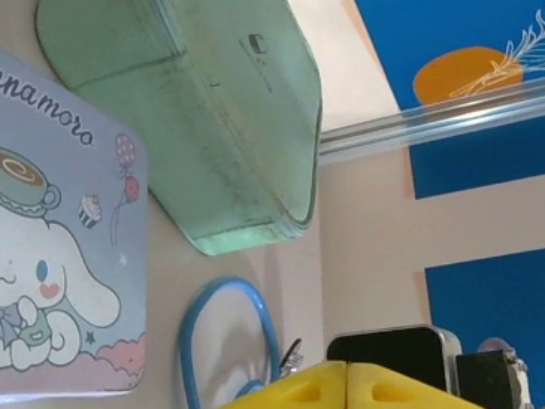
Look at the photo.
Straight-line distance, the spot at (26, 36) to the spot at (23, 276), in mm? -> around 191 mm
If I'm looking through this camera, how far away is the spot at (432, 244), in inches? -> around 32.7 in
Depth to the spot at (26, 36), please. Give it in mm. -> around 361 mm
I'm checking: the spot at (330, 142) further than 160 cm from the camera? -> no
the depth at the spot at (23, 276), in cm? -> around 22.8 cm
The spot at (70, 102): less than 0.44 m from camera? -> yes
